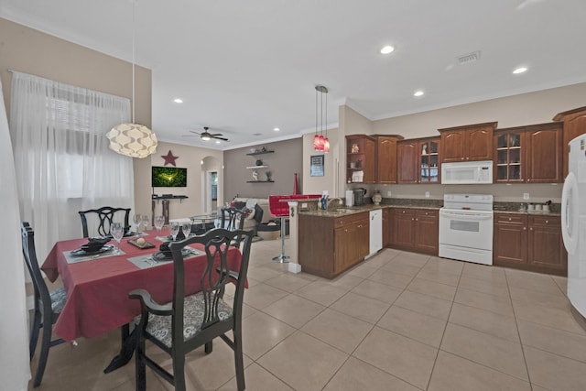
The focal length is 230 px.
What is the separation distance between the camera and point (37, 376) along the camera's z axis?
60.7 inches

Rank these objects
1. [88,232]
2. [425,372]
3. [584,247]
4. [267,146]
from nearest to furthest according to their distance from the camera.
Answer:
[425,372] → [584,247] → [88,232] → [267,146]

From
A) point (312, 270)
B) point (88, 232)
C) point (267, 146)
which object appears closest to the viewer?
point (88, 232)

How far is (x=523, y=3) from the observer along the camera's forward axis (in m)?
2.15

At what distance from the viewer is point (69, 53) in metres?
2.63

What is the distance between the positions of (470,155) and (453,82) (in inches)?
52.1

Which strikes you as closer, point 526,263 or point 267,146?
point 526,263

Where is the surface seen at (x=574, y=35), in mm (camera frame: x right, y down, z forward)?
(3125, -1778, 2582)

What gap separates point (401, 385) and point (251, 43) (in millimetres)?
3557

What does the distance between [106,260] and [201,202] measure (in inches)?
317

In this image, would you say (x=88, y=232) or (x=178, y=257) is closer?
(x=178, y=257)

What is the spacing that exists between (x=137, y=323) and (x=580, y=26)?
4939mm

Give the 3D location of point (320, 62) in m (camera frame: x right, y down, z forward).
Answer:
(0.38, -1.83, 3.21)

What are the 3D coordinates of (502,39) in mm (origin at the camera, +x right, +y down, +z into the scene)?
(2399, -1785, 2668)

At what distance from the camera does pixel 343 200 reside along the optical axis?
4645 mm

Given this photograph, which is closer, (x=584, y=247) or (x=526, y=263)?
(x=584, y=247)

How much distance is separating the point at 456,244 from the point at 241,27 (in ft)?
15.5

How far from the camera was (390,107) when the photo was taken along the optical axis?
494 cm

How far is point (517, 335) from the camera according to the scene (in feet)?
6.93

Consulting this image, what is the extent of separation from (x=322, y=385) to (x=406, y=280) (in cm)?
226

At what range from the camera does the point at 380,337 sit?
2100 mm

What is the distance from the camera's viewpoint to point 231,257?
1.94 meters

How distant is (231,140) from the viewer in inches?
331
